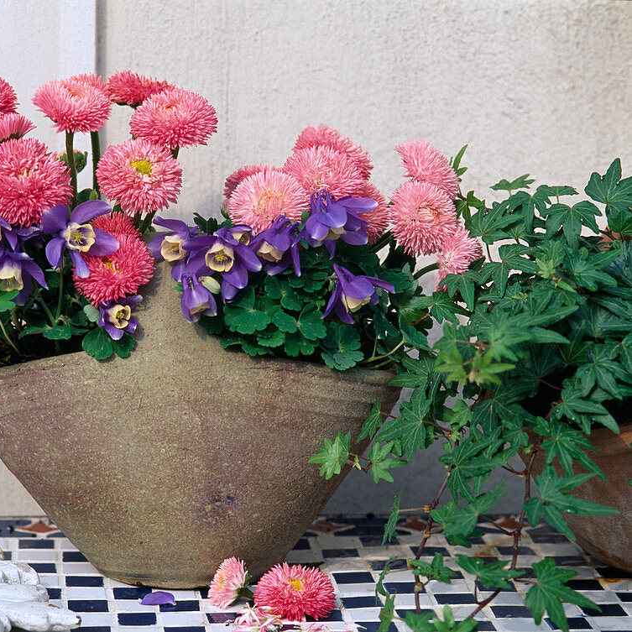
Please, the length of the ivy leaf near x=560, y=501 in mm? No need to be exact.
Maybe 41 millimeters.

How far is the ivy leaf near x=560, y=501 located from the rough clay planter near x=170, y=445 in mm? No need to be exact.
About 202 millimeters.

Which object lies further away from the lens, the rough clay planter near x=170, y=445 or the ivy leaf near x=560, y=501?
Looks like the rough clay planter.

